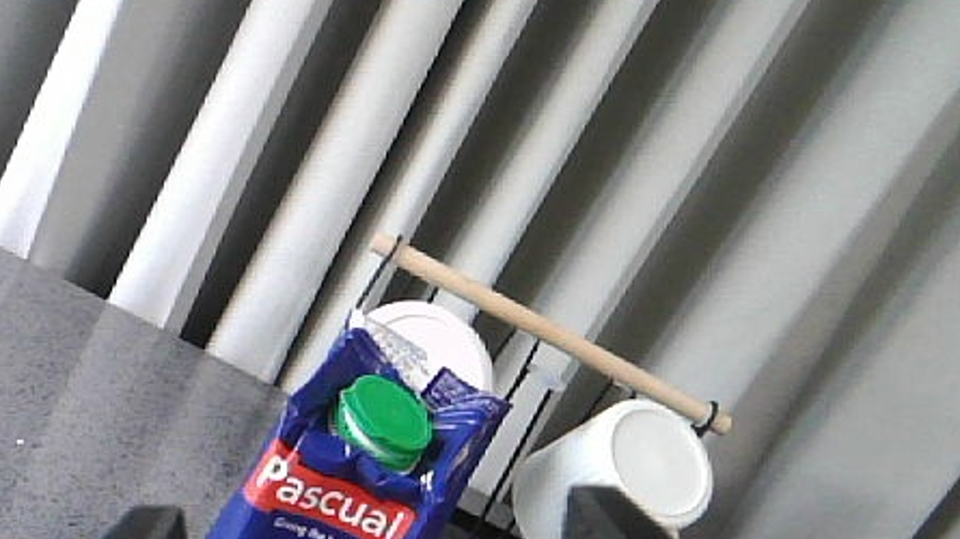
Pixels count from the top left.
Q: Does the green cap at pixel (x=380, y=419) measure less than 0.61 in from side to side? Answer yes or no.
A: No.
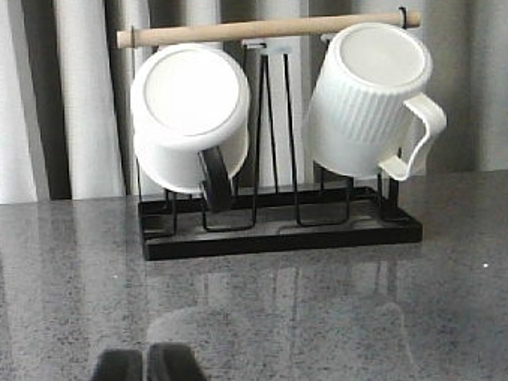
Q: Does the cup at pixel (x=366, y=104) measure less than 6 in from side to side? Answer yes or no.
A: Yes.
